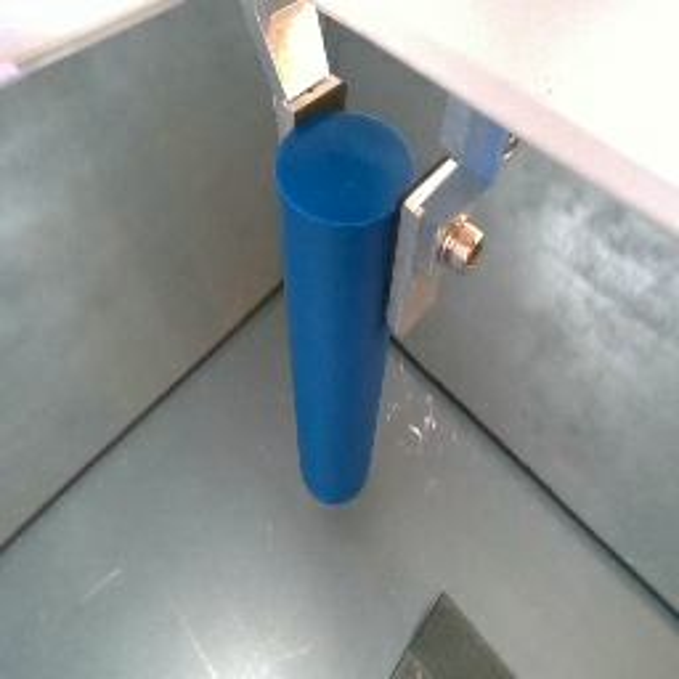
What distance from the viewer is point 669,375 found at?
11.74 inches

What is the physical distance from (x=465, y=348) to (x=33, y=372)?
349 mm

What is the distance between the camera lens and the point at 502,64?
7.0cm

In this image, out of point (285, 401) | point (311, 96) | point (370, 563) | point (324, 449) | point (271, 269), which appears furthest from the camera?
point (271, 269)

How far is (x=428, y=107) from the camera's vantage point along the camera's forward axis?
405mm

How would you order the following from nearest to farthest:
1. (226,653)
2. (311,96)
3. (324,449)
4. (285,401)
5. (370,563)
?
(311,96) → (324,449) → (226,653) → (370,563) → (285,401)

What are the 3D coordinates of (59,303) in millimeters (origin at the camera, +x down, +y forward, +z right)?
(-22, 318, -210)

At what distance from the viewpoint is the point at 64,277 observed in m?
0.319

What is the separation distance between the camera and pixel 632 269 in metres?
0.307

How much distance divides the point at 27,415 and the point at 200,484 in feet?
0.438

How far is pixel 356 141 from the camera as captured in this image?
0.132 m

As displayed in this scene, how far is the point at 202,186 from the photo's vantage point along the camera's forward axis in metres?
0.375

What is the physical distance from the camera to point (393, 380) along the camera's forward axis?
389 mm

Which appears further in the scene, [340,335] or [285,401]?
[285,401]

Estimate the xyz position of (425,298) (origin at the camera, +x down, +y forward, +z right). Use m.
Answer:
(-0.011, 0.138, 0.031)

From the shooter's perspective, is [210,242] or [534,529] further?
[210,242]

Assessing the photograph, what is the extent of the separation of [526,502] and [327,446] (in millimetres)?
231

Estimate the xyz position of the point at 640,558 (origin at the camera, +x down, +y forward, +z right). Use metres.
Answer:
(0.122, 0.309, 0.232)

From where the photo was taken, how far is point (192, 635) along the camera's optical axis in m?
0.291

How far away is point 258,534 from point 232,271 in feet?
0.601

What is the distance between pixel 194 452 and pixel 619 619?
34.2 cm

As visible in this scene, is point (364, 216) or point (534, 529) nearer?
point (364, 216)

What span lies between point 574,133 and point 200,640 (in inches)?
12.48
